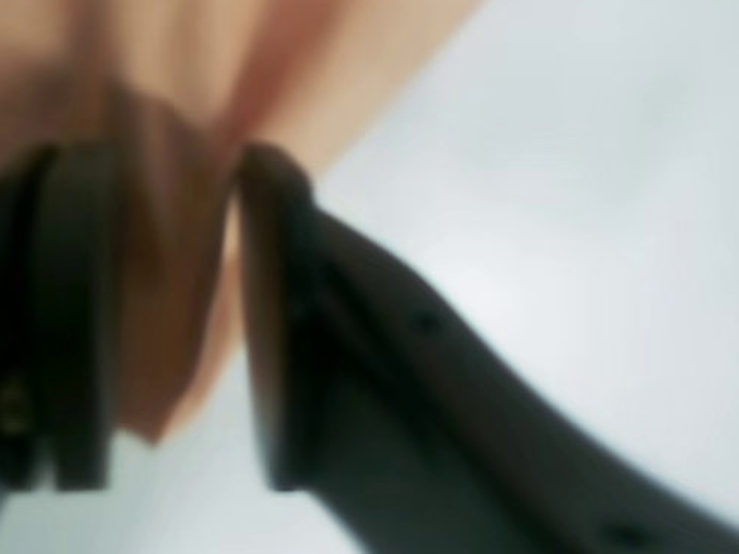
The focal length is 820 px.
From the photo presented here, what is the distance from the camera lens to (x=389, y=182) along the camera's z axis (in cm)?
16.9

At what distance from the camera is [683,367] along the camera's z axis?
21.5cm

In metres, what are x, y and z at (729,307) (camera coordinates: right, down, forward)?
(0.081, 0.007, 0.216)

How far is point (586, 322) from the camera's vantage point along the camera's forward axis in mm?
199

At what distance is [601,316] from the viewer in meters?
0.201

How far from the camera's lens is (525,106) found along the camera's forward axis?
0.586 feet

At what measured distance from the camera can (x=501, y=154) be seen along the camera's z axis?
7.05 inches

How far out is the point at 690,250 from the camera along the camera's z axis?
0.681 ft

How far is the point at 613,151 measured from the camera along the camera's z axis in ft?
0.624

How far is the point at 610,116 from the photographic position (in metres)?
0.188
